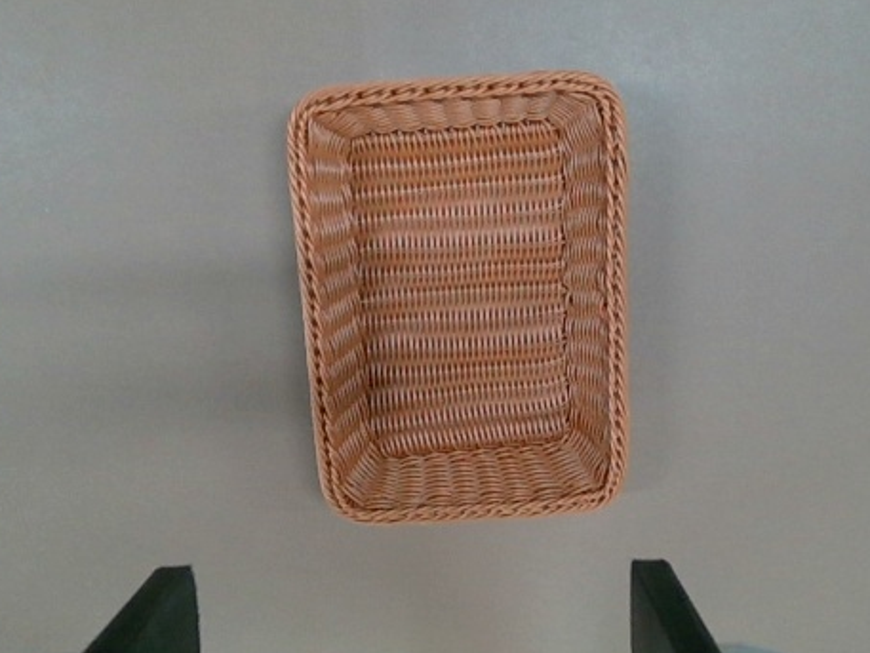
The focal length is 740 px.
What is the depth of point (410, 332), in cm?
61.9
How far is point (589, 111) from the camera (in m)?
0.540
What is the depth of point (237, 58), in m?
0.579
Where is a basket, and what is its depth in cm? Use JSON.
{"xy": [461, 208], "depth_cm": 59.6}
